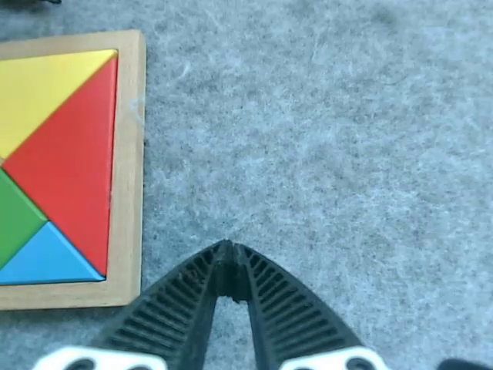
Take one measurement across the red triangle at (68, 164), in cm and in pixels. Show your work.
Real span ≈ 4.5 cm
Edge pixels: (5, 161), (111, 166)
Span in pixels = sqrt((111 - 5)^2 + (166 - 161)^2) = 106 px
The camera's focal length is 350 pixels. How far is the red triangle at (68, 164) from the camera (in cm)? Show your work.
Distance = focal length * real span / span in pixels = 350 * 4.5 / 106 = 14.9 cm
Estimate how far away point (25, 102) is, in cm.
14.8
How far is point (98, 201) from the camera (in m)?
0.137
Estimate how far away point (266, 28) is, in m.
0.160
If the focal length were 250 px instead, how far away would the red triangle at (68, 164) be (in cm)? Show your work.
Distance = focal length * real span / span in pixels = 250 * 4.5 / 106 = 10.6 cm
